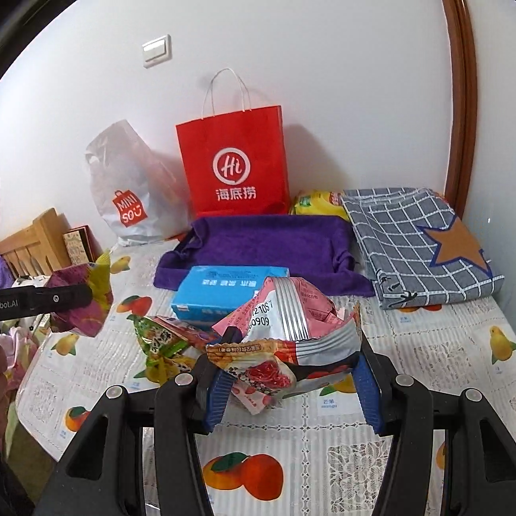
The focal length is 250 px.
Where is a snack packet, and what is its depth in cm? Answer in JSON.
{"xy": [297, 346], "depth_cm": 8.2}
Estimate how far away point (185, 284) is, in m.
0.324
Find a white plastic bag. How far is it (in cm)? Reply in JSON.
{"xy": [140, 197], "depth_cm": 46.6}
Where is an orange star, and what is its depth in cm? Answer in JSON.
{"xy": [455, 242], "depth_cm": 41.1}
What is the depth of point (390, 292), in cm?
32.2
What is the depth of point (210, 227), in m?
0.551
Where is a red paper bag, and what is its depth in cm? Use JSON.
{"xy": [233, 154], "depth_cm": 45.9}
